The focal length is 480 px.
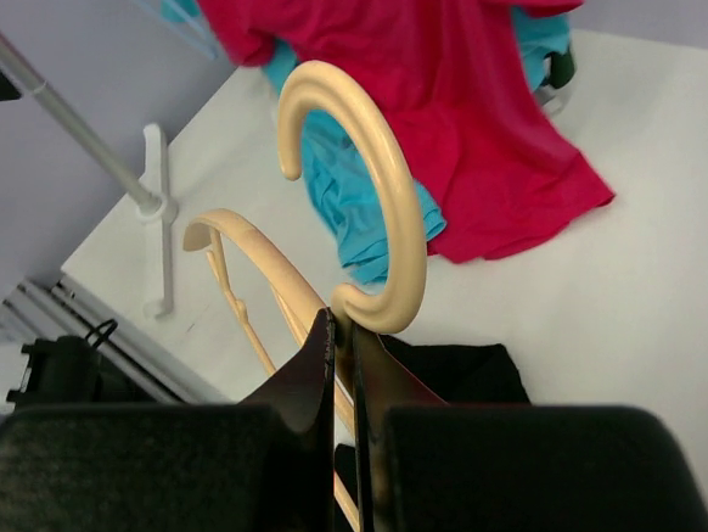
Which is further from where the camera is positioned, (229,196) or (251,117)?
(251,117)

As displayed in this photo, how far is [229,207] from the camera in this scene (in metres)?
0.705

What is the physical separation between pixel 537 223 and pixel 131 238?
58.1cm

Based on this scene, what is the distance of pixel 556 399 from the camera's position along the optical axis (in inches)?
18.61

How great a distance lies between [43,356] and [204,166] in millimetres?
388

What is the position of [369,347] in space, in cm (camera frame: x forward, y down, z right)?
(11.0, 1.9, 0.3)

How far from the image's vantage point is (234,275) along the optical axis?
2.112 feet

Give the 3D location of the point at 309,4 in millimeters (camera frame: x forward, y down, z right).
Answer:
(531, -295, -50)

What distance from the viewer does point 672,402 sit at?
0.447 m

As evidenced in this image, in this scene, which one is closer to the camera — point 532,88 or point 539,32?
point 539,32

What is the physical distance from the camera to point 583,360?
483mm

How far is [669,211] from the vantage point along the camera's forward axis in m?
0.533

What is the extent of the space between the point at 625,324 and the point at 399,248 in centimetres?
48.1

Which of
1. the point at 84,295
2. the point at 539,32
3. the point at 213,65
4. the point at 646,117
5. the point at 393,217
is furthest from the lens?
the point at 213,65

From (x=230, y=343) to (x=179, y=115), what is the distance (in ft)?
1.555

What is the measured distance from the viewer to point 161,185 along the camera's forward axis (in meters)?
0.739

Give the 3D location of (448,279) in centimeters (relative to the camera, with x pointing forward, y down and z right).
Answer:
(56.2, 1.6, 11.1)

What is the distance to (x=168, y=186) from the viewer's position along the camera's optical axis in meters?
0.754

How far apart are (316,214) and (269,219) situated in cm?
7.1

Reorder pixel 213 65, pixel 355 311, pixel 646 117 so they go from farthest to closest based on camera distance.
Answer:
pixel 213 65
pixel 646 117
pixel 355 311

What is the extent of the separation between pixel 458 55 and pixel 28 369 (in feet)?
1.761

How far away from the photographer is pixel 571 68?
552 millimetres

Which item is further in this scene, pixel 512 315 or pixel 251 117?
pixel 251 117
